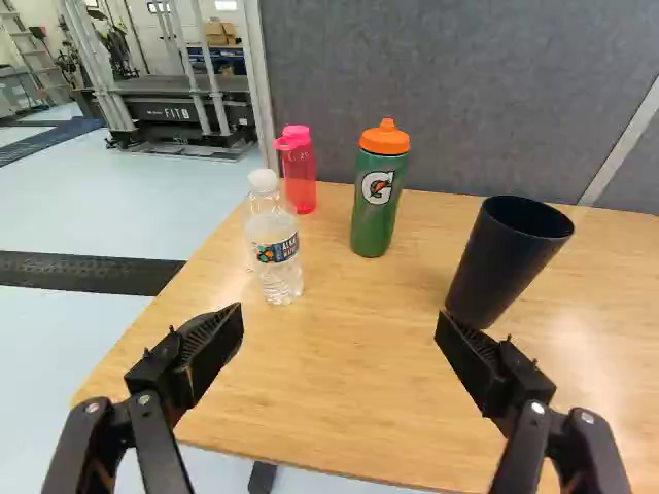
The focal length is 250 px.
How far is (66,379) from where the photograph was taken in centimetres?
93.4

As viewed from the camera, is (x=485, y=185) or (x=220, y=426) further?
(x=485, y=185)

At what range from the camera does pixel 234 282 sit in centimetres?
39.2

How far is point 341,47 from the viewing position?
507 mm

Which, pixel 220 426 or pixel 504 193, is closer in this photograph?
pixel 220 426

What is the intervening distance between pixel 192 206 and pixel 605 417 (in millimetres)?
2211

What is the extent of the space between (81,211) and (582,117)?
2748mm

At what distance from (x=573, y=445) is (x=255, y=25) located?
71.8cm

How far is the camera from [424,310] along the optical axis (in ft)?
1.193

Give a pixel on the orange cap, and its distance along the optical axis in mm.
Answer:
(385, 137), 323 mm

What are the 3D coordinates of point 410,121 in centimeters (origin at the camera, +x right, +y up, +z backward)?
(17.1, 31.9, -57.8)

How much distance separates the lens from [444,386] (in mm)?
283

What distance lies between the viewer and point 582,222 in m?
0.559

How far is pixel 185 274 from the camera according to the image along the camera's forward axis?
0.401 meters

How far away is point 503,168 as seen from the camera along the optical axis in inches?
24.24

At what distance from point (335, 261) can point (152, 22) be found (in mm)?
6876

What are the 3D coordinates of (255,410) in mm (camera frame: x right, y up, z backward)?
(-87, -162, -259)

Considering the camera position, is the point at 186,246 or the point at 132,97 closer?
the point at 186,246
